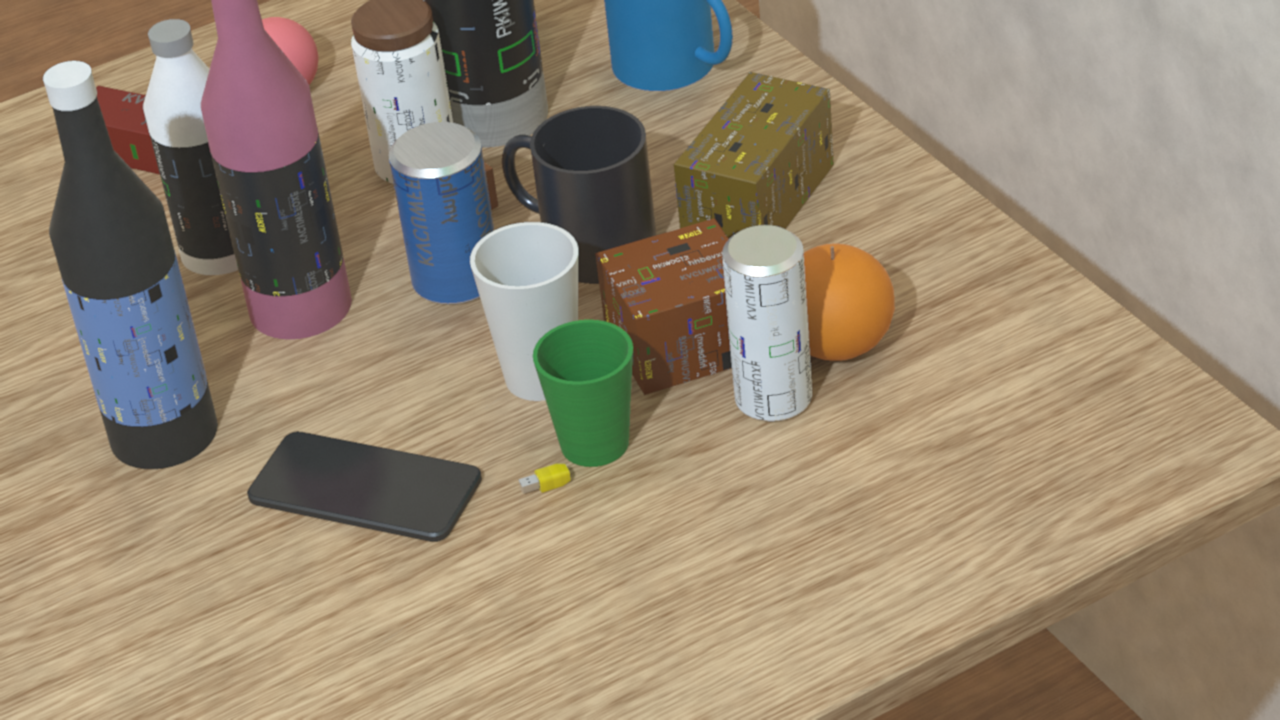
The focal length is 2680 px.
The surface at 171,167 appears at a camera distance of 1.9 m.
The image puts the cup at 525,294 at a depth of 1.8 m.
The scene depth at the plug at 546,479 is 1.8 m.
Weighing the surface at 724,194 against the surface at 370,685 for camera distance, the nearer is the surface at 370,685.
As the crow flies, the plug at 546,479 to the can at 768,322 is 0.2 m.
